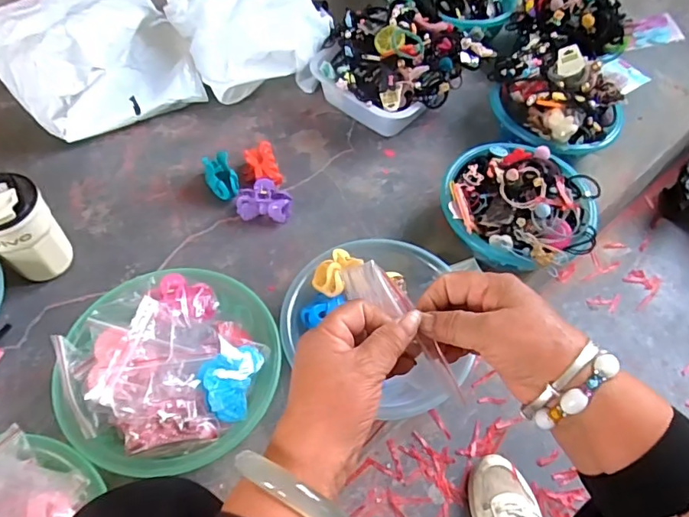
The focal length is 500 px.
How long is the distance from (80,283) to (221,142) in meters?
0.315

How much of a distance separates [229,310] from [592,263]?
2.460ft

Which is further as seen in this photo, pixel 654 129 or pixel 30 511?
pixel 654 129

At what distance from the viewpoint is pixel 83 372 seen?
0.567 meters

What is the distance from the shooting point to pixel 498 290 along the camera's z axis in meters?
0.317

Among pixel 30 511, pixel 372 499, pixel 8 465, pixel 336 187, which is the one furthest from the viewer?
pixel 336 187

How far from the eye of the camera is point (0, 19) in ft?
2.801

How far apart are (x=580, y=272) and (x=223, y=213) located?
0.705 m

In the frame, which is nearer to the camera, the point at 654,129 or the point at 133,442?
the point at 133,442

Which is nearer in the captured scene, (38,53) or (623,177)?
(38,53)

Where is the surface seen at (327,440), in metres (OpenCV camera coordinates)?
(-0.009, 0.101, 0.278)

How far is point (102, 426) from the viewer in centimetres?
56.3

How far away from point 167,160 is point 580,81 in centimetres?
68.5

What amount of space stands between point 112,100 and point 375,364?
77.1 cm

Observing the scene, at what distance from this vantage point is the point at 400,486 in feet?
2.467

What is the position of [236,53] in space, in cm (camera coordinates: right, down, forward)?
(-17.9, -34.2, 86.1)

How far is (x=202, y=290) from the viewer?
603mm

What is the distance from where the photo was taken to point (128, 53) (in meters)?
0.914

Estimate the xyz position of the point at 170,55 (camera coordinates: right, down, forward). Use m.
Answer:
(-0.315, -0.370, 0.944)

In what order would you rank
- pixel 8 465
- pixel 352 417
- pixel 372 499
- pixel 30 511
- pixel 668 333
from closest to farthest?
pixel 352 417 → pixel 30 511 → pixel 8 465 → pixel 372 499 → pixel 668 333

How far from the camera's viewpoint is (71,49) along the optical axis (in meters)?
0.755

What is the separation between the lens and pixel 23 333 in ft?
2.177

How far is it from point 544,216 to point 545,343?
41.4cm
